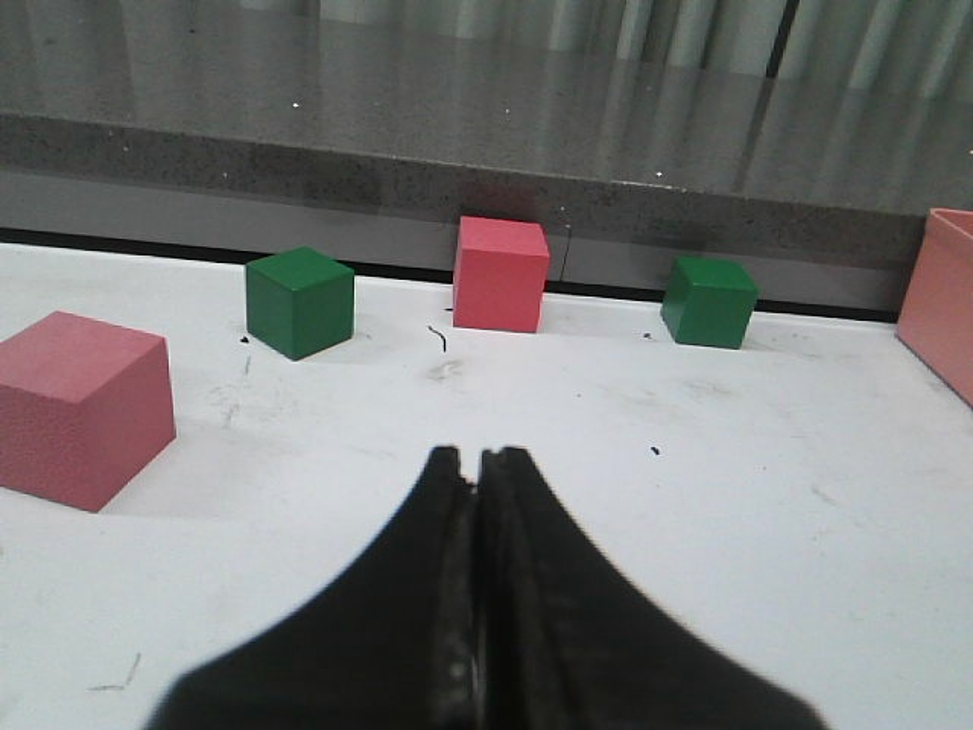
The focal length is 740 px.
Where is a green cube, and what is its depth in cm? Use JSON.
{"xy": [300, 301], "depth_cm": 44.1}
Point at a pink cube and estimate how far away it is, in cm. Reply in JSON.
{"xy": [81, 405], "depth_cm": 30.4}
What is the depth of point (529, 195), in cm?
54.9
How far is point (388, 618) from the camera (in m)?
0.07
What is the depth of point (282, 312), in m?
0.45
